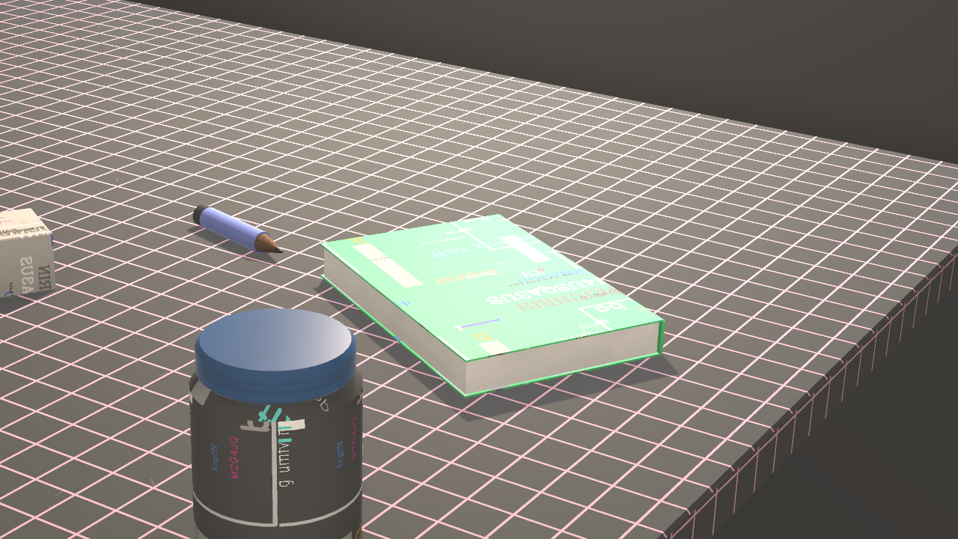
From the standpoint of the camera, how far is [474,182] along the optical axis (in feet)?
3.95

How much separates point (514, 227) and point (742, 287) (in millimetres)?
146

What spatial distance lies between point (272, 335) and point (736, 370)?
320 millimetres

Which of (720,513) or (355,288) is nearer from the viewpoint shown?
(720,513)

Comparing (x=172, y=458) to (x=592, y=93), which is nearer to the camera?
(x=172, y=458)

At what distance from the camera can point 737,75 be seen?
1.35 m

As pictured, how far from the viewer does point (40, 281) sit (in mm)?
995

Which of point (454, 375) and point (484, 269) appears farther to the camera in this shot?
point (484, 269)

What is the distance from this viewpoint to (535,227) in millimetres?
1125

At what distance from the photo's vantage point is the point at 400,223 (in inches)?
44.23

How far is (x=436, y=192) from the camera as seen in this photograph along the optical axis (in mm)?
1182

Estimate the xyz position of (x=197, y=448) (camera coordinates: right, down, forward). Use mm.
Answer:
(-116, 74, 699)

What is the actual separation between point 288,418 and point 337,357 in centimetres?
3.2

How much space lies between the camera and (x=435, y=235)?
1.04m

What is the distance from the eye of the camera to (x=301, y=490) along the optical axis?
2.264 feet

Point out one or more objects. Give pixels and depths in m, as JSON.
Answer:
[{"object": "book", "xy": [489, 304], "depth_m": 0.948}]

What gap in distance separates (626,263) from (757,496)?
466 millimetres

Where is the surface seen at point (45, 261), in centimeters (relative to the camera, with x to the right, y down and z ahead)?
(-25.4, -0.5, 99.3)
